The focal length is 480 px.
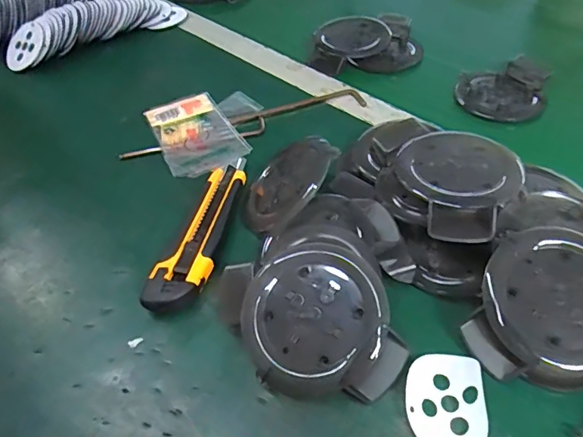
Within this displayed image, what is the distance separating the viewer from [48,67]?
56.7 centimetres

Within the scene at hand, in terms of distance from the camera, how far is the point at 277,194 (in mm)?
384

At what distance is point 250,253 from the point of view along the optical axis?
14.56 inches

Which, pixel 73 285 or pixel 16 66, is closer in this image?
pixel 73 285

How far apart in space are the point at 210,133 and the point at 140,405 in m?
0.25

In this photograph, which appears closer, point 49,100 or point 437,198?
point 437,198

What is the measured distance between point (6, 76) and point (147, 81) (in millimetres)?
165

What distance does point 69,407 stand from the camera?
0.988 feet

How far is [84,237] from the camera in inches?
15.47

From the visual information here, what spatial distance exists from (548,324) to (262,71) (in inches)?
15.37

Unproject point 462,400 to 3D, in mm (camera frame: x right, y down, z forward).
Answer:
(103, 109, 282)

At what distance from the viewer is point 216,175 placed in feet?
1.35

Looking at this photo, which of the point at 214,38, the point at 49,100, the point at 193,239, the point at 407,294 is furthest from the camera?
the point at 214,38

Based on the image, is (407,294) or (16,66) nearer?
(407,294)

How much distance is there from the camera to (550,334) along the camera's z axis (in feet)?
0.91

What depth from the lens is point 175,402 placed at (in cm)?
29.6

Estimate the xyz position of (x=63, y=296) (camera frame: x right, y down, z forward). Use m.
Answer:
(-0.167, 0.057, 0.358)

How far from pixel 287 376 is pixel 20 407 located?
17.0cm

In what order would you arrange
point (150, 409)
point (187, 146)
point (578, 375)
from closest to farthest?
1. point (578, 375)
2. point (150, 409)
3. point (187, 146)

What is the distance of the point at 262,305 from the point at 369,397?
86mm

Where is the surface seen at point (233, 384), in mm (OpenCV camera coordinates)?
(-36, 104, 301)

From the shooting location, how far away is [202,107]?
493 mm

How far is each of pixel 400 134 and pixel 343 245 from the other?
12.2 cm
